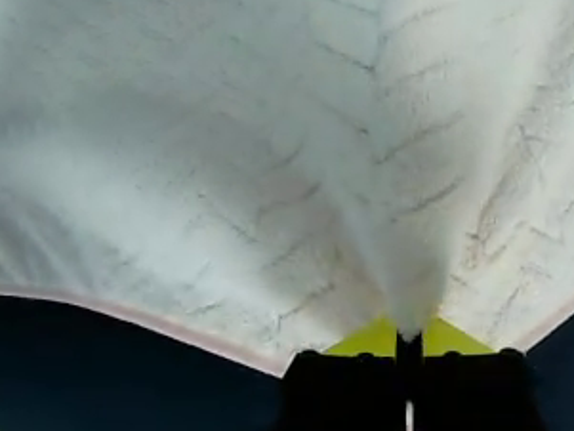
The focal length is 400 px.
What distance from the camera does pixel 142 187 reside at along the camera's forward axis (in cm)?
20.2

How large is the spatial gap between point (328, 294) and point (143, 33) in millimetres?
168

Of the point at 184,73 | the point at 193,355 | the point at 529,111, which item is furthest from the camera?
the point at 193,355

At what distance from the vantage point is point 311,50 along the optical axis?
18.1cm

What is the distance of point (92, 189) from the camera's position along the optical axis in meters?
0.206

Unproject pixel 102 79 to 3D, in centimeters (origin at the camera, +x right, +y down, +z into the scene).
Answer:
(-10.9, -7.0, 20.1)

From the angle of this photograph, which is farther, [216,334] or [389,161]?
[216,334]

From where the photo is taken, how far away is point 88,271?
8.44 inches

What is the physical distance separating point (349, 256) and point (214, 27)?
5.26 inches

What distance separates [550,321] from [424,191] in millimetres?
107

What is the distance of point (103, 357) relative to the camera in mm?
247

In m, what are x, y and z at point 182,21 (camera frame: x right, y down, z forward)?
(-0.062, -0.099, 0.194)

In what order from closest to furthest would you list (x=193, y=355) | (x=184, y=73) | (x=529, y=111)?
(x=529, y=111)
(x=184, y=73)
(x=193, y=355)

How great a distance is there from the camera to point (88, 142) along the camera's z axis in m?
0.204

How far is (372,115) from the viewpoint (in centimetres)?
17.8

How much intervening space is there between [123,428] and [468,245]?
0.891ft

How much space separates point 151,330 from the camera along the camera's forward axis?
0.217m

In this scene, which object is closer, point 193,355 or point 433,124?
point 433,124

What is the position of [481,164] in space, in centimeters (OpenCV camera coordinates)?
(9.1, -2.4, 17.3)

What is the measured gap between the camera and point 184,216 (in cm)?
20.1

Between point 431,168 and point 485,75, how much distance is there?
0.054 metres

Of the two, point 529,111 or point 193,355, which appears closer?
point 529,111
